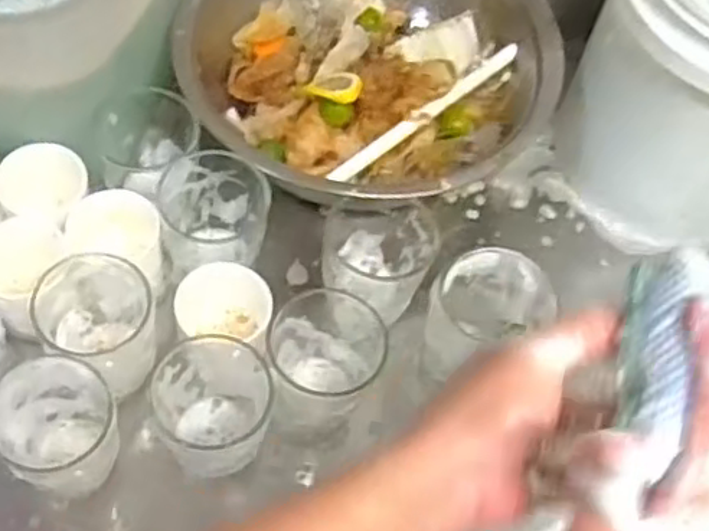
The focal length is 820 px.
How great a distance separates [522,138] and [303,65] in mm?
198

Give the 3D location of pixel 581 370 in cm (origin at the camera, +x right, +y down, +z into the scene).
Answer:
(10.4, 5.0, 39.2)

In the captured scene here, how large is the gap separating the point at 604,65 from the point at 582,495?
1.425ft

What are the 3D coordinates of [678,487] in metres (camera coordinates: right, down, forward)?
(0.126, 0.089, 0.330)

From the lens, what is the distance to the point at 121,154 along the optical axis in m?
0.64

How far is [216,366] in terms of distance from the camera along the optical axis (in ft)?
1.86

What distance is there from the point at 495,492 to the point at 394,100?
39.2cm

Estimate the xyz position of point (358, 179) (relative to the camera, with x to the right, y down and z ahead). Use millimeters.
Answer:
(0, -64, 658)

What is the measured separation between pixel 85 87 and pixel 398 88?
24.0cm

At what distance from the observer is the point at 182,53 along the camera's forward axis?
63.5 centimetres

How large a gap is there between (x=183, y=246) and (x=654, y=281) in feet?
1.24

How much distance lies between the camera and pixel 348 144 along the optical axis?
2.153ft

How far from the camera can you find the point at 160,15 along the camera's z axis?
2.111 feet

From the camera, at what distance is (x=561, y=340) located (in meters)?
0.38

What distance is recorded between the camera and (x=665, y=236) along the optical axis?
2.357 feet

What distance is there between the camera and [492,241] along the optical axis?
0.70m

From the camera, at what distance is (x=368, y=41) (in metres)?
0.72
